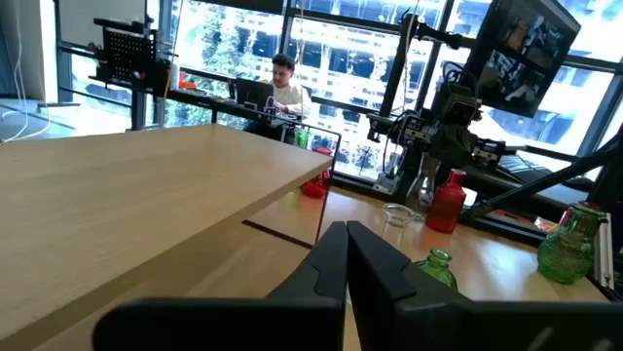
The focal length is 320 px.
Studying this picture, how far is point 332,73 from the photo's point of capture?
10.183 ft

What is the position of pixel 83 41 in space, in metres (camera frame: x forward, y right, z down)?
(3.309, -2.454, -1.456)

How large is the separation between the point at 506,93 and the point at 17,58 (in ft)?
15.056

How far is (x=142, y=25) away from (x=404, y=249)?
2.345m

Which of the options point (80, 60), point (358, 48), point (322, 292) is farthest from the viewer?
point (80, 60)

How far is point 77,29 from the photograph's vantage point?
3.279m

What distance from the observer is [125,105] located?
3427 millimetres

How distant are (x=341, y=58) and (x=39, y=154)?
10.127 feet

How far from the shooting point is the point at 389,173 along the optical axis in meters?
0.835

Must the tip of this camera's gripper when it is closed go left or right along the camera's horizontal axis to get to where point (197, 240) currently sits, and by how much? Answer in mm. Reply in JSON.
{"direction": "left", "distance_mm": 75}

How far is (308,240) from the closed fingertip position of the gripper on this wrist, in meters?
0.393

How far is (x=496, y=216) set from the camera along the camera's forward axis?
752mm

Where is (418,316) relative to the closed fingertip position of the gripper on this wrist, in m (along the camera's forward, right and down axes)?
(-0.061, 0.006, 0.002)

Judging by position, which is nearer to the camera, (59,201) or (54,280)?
(54,280)

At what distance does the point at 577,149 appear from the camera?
2.894m

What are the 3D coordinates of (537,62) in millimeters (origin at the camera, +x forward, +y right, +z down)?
(1119, 802, -415)

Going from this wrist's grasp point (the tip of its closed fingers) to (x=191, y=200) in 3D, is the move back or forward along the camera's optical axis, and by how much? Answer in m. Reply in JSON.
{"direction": "forward", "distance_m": 0.102}

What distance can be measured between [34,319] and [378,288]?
0.116m

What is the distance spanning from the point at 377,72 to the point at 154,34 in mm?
1913

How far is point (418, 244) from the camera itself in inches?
22.28

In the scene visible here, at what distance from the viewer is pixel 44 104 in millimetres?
3500

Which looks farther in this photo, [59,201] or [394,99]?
[394,99]

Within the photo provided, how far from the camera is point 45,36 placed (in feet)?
10.844

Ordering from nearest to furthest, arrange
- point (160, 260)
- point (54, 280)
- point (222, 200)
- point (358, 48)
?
point (54, 280) < point (160, 260) < point (222, 200) < point (358, 48)

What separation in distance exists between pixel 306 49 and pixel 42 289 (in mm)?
3258

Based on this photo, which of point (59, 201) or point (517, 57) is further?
point (517, 57)

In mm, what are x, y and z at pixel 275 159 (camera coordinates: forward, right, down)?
(352, -43, -21)
